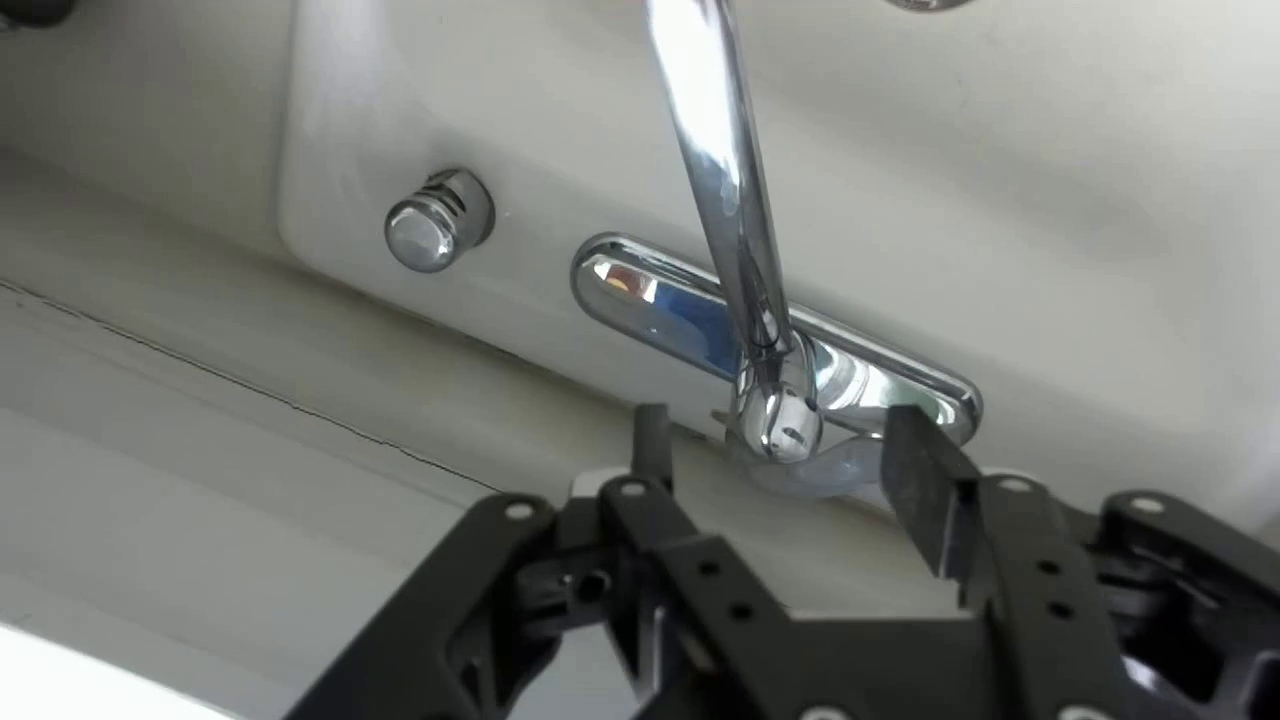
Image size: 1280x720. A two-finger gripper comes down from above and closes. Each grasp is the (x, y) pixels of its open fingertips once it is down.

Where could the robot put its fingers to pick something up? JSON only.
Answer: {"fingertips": [[411, 169], [478, 268]]}

